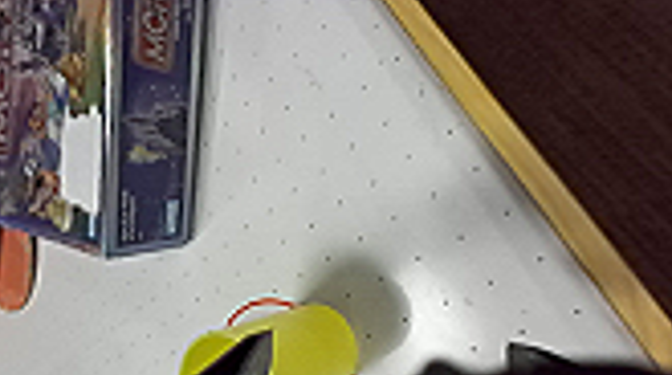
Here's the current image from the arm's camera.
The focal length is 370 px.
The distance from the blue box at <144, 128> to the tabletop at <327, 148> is 13.0 cm.
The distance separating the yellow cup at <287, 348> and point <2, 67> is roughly 37.8 cm.
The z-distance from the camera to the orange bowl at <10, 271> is 47.0 cm.
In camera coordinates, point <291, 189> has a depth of 24.9 cm.
